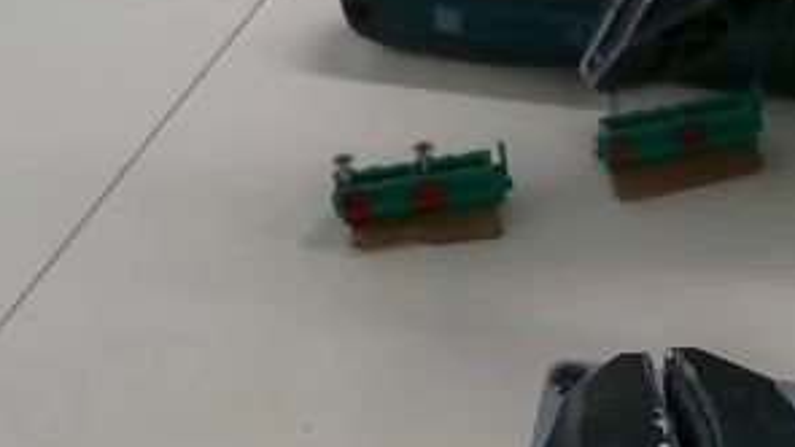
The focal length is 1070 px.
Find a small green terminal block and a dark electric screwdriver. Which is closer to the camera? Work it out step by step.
Small green terminal block: at (437, 197), depth ≈ 29.8 cm
Dark electric screwdriver: at (497, 1), depth ≈ 33.4 cm
Comparison: 29.8 < 33.4
Closer to the camera: small green terminal block
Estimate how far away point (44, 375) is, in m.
0.28
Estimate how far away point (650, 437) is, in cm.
7.6
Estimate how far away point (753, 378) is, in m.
0.08
